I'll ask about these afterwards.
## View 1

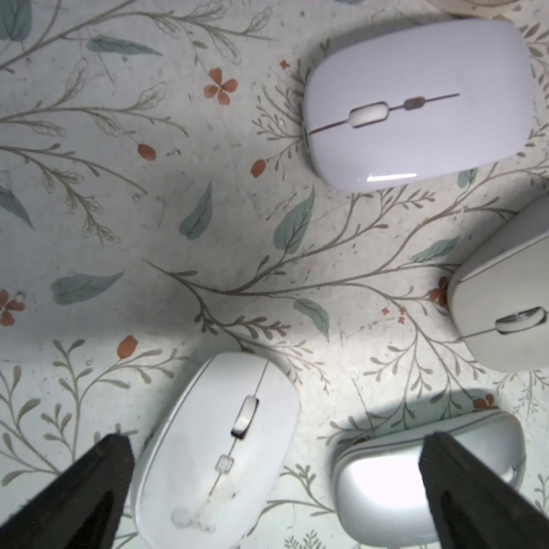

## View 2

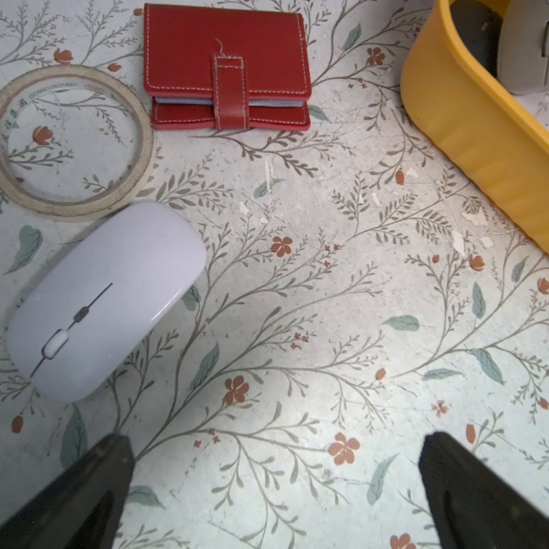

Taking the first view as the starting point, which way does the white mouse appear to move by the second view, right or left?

Left

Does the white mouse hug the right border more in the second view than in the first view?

No

